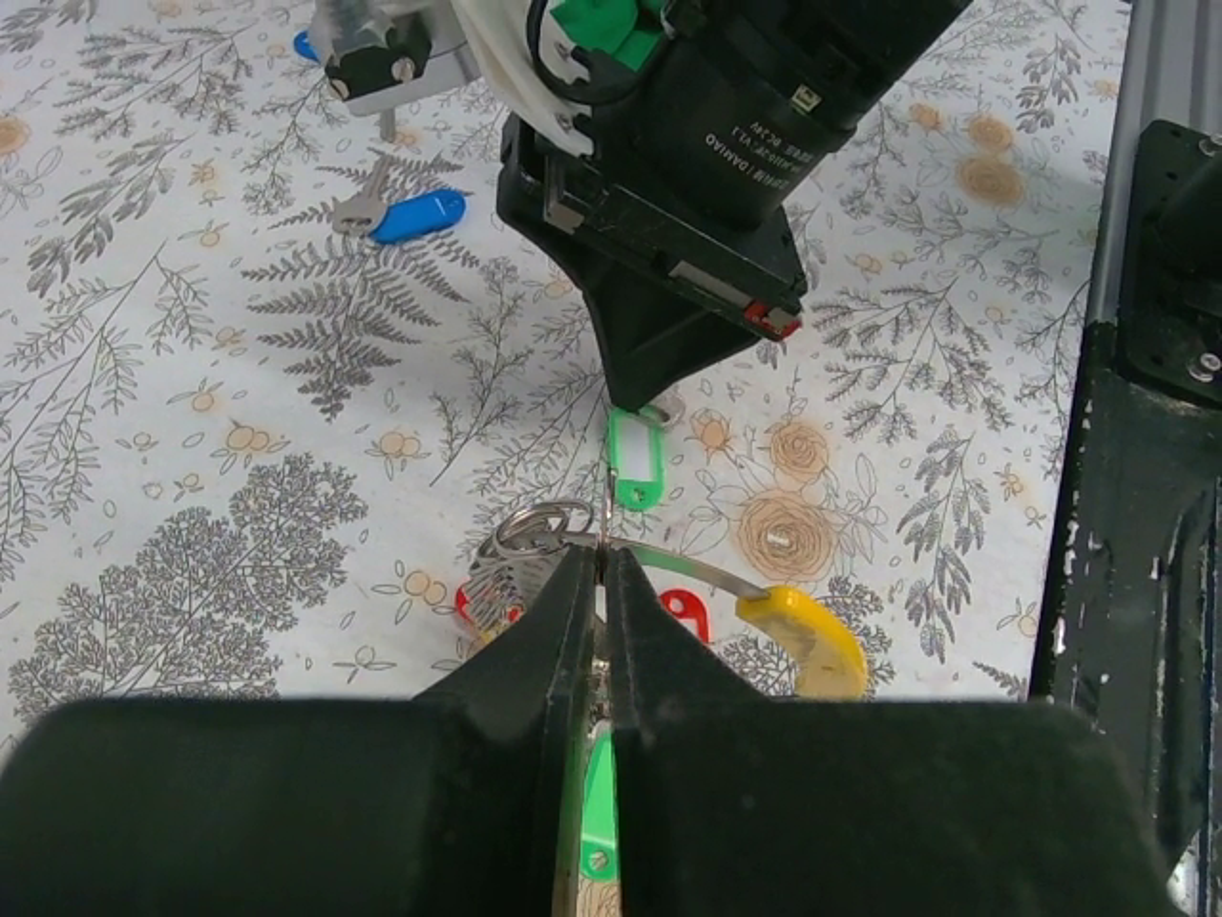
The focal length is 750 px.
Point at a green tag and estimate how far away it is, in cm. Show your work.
Location: (634, 440)
Endpoints: (610, 460), (663, 460)
Size in the image = 663 - 610 = 53 px
Physical size ≈ 2.3 cm
Depth = focal length * physical size / size in the image = 750 * 2.3 / 53 = 32.5 cm
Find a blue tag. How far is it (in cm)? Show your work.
Location: (413, 218)
Endpoints: (375, 230), (464, 202)
Size in the image = sqrt((464 - 375)^2 + (230 - 202)^2) = 93 px
Physical size ≈ 4.4 cm
Depth = focal length * physical size / size in the image = 750 * 4.4 / 93 = 35.5 cm
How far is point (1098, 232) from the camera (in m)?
0.405
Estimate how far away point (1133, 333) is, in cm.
35.9
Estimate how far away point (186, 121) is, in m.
0.368
